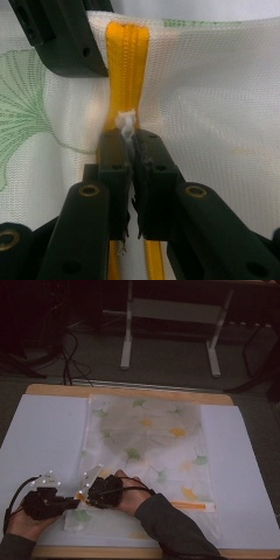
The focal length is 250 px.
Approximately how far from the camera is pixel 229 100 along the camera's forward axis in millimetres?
145

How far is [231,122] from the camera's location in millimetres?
147

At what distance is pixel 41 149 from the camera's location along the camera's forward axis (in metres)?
0.117

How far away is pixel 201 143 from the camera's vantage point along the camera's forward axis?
0.431 feet

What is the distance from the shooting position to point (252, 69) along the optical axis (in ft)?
0.481

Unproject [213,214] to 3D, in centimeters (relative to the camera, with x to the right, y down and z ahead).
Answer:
(1.7, 1.8, 6.3)

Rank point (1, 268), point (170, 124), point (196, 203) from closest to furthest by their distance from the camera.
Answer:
1. point (1, 268)
2. point (196, 203)
3. point (170, 124)

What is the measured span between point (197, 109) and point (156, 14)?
0.212ft

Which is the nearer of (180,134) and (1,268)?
(1,268)

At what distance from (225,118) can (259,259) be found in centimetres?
9.7

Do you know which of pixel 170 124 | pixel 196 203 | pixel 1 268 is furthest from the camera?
pixel 170 124

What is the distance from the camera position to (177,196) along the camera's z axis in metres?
0.072

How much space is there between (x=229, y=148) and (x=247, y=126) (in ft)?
0.056

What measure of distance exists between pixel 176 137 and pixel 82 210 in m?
0.081

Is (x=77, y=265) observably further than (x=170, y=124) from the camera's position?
No

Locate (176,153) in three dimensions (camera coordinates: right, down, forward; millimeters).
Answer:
(18, 7, 132)

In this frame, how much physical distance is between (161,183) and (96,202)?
0.021 meters

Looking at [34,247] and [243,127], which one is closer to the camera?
[34,247]

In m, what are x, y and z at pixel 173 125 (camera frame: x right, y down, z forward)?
(0.016, -0.007, 0.133)

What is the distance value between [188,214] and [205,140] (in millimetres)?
74

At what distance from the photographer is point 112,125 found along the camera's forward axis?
0.105 metres

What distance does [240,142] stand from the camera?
147 mm

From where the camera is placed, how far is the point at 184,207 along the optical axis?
0.067 meters
